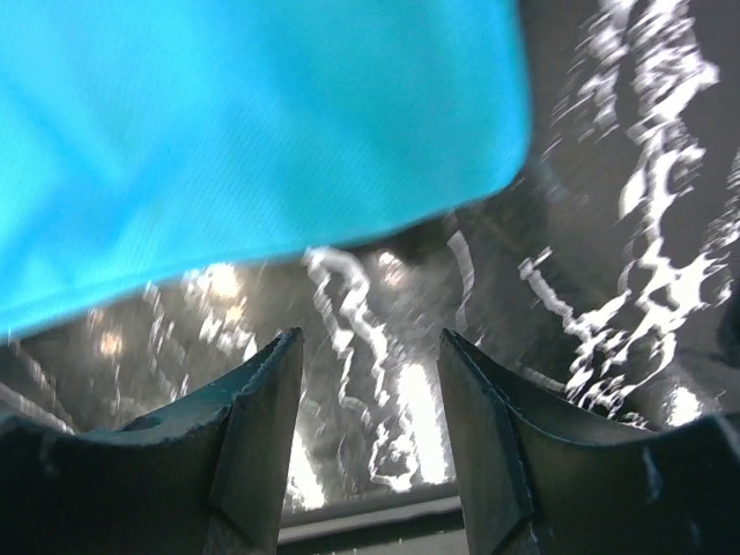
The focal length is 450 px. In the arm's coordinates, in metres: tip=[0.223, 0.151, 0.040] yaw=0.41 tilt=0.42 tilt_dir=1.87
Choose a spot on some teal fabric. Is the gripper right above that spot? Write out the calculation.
Teal fabric: pixel (180, 135)
Going straight down, the gripper lands at: (366, 293)
Offset right in the image ~ -0.055 m
Offset up in the image ~ 0.064 m
Image right, in the arm's axes = (cos(yaw), sin(yaw)) = (cos(0.41), sin(0.41)) = (0.917, 0.399)
Image up, in the arm's axes = (-sin(yaw), cos(yaw)) = (-0.399, 0.917)
Move = offset right * image right + offset up * image up = -0.055 * (0.917, 0.399) + 0.064 * (-0.399, 0.917) = (-0.076, 0.037) m
Goal = tip + move = (0.223, 0.151) + (-0.076, 0.037) = (0.147, 0.188) m
Length of the move = sqrt((-0.076)**2 + 0.037**2) = 0.085 m
Lined up (within 0.02 m)? 0.085 >= 0.02, so no
